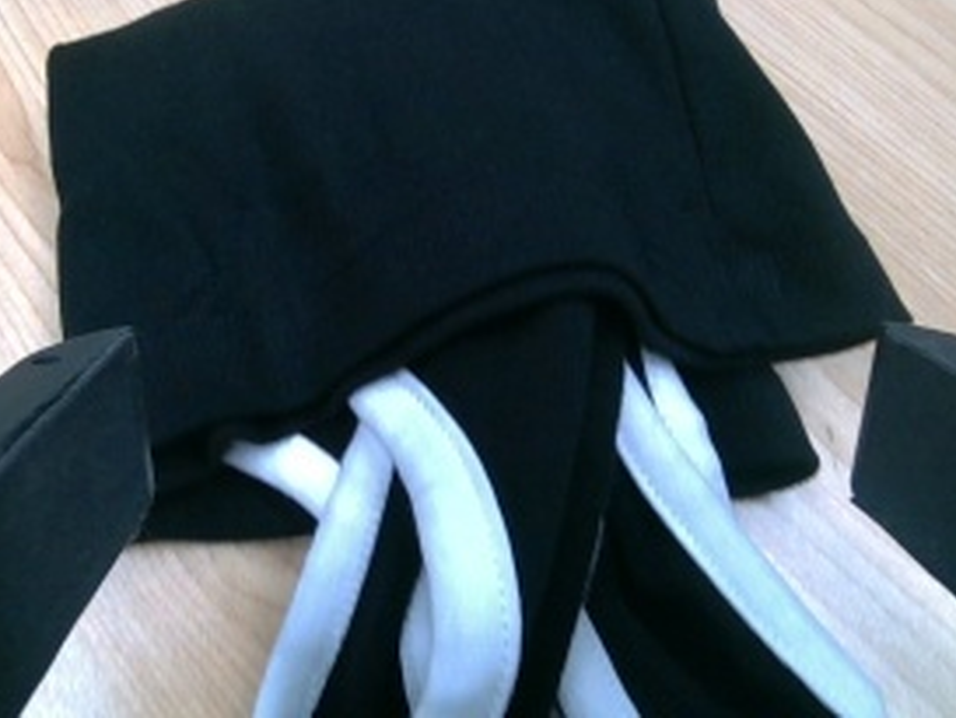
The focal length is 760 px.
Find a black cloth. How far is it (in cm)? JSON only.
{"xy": [446, 131], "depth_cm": 13.0}
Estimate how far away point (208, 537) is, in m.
0.137
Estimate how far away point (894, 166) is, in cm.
20.3
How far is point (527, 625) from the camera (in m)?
0.095
